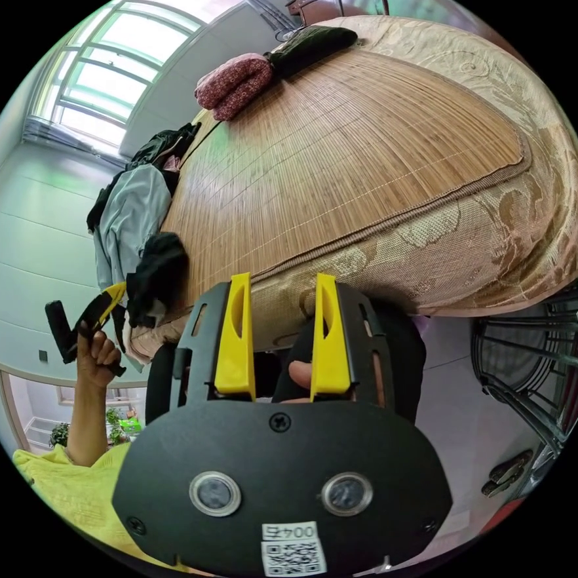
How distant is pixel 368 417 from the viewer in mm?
46

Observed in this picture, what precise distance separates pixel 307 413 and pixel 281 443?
0.039 ft

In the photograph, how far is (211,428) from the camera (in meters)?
0.043

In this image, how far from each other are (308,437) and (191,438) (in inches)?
1.37

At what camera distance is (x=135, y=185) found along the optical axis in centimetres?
69.5

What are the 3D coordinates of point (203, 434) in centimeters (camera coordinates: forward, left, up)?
(4.1, 2.5, -4.4)

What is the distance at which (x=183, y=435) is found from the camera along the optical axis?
4.0cm

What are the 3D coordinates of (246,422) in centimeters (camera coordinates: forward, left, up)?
(4.5, 1.2, -4.0)

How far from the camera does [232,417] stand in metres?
0.046

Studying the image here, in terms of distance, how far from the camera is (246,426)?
4.4 cm

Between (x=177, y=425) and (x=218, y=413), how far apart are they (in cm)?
1.5

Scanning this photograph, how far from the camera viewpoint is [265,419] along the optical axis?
0.151 ft

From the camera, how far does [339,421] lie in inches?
1.79

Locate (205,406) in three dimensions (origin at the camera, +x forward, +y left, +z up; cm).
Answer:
(4.8, 2.6, -3.8)

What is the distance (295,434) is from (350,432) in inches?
0.64

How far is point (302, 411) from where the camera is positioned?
0.159 ft
